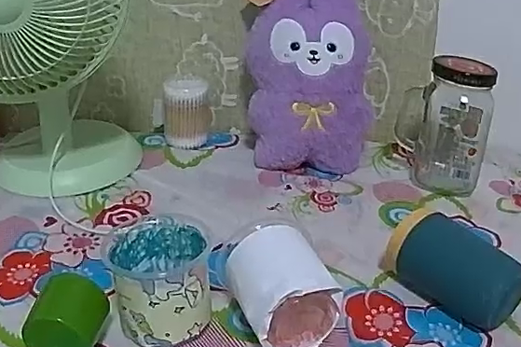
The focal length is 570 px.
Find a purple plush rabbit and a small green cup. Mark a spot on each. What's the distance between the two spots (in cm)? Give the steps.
Purple plush rabbit: at (308, 80), depth ≈ 59.0 cm
Small green cup: at (66, 318), depth ≈ 36.1 cm
Difference in the image plane ≈ 29.2 cm
Depth difference = 59.0 − 36.1 = 22.9 cm
Straight-line distance = √(difference in the image plane² + depth difference²) = √(29.2² + 22.9²) = 37.1 cm
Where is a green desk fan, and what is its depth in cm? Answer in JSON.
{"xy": [20, 24], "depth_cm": 44.7}
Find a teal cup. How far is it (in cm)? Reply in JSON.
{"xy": [458, 267], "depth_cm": 41.6}
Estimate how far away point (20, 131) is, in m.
0.732
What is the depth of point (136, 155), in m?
0.652
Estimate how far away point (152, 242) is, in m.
0.421
